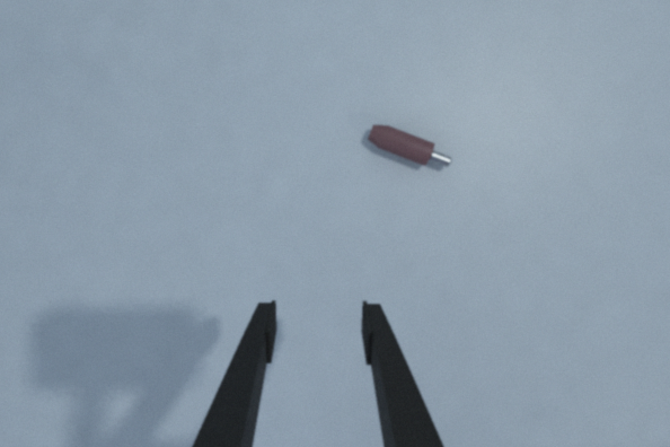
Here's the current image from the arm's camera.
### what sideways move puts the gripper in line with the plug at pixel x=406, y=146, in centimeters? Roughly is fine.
Roughly 4 centimeters to the right.

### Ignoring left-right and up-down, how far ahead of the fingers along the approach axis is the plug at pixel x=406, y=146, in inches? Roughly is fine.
The plug at pixel x=406, y=146 is 4 inches ahead.

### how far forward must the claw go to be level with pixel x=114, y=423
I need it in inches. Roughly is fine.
Looks like 3 inches.

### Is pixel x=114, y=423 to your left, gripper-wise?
yes

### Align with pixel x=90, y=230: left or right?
I'd say left.

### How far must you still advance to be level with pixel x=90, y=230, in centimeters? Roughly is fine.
Looks like 10 centimeters.

